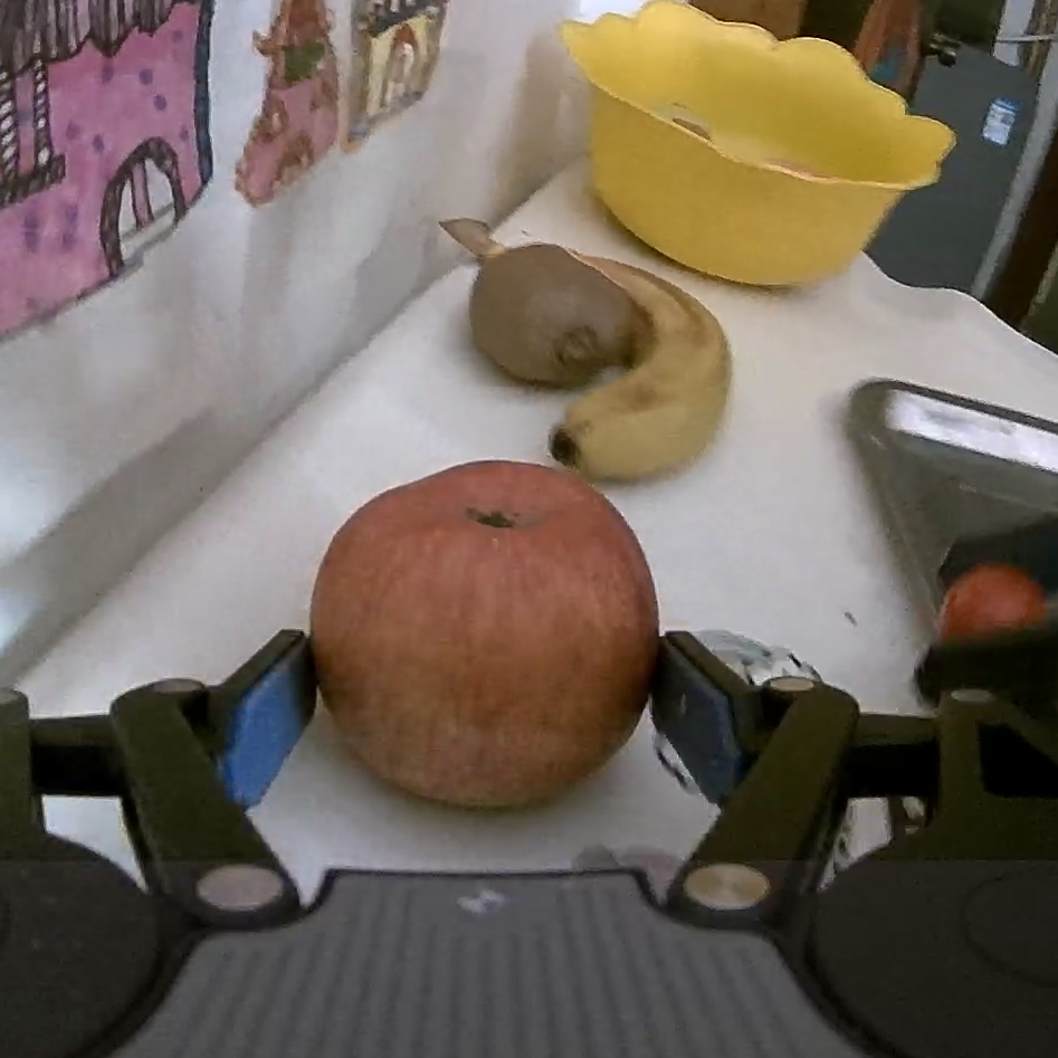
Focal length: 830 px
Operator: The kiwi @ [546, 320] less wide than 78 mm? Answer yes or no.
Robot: Yes
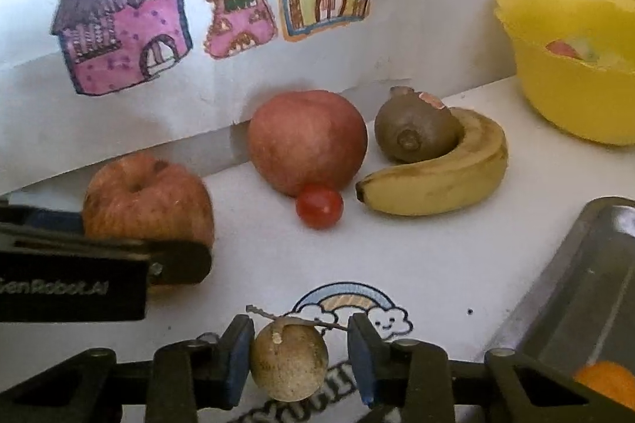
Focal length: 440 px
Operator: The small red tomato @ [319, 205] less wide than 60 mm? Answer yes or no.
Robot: Yes
